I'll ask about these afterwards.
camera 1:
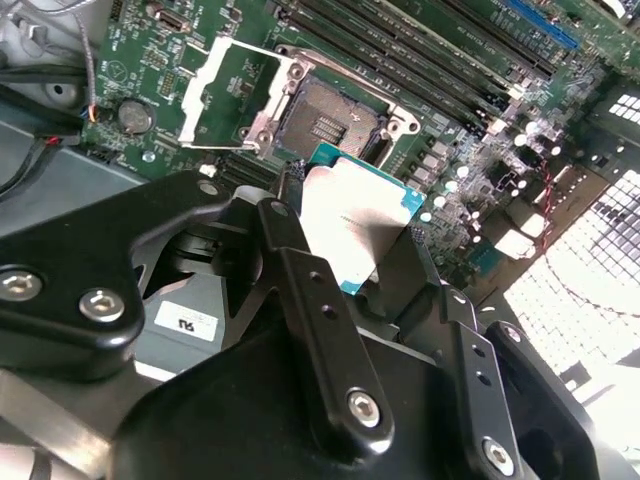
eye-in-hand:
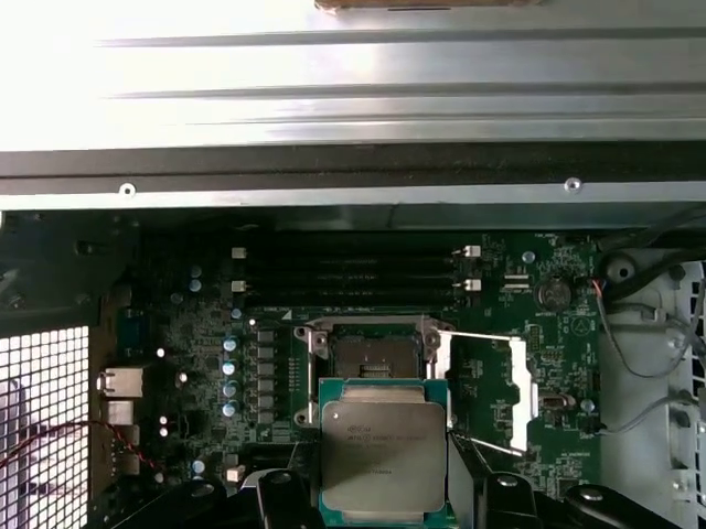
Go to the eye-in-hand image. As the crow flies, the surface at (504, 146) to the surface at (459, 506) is 11 centimeters.
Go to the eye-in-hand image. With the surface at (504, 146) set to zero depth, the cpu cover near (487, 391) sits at 15 centimeters.
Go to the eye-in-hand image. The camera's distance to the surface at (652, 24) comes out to 30 centimeters.
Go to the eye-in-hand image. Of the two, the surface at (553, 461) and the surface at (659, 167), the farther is the surface at (553, 461).
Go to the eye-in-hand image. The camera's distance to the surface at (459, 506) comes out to 13 centimeters.
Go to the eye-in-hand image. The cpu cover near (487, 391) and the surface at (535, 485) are 7 centimeters apart.
